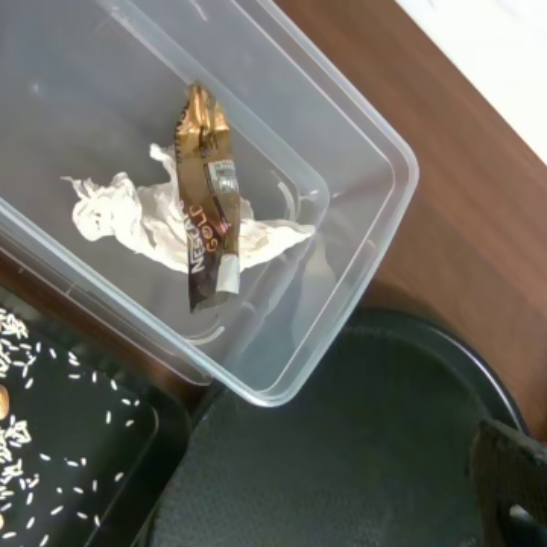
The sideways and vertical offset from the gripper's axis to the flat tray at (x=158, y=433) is 0.05 m left and 0.16 m down.
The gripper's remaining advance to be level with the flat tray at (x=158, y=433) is 0.17 m.
